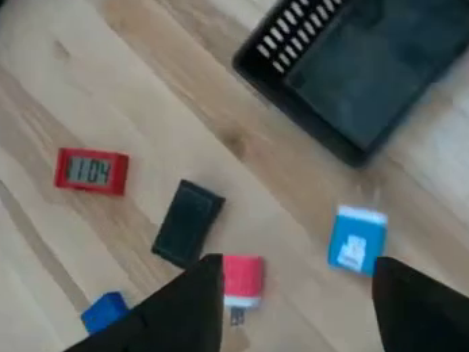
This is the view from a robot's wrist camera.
The distance from the red rectangle at (91, 171) to the black rectangle at (187, 221) is ten centimetres.
To grasp the red rectangle at (91, 171), the gripper must open about three centimetres.
